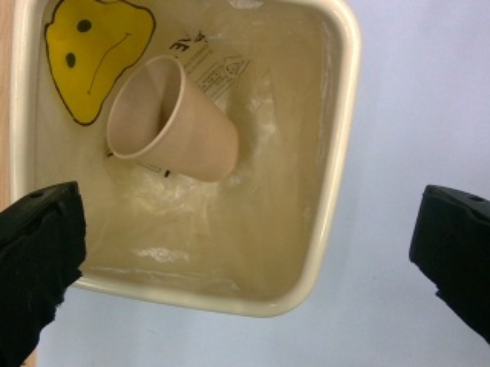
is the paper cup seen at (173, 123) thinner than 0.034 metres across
no
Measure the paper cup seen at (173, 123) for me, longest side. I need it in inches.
Probably 3.7 inches.
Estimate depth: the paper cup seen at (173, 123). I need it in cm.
Close to 19.7 centimetres.
